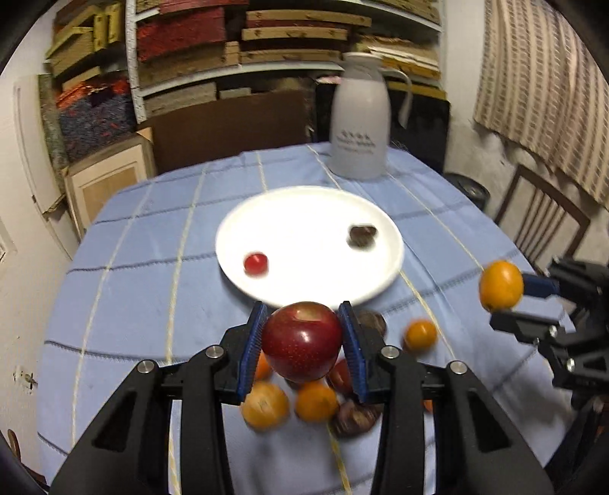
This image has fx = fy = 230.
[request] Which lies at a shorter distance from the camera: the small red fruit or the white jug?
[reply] the small red fruit
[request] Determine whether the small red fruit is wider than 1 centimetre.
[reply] yes
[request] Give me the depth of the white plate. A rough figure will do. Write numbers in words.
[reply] twenty-seven centimetres
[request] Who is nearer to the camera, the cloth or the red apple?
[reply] the red apple
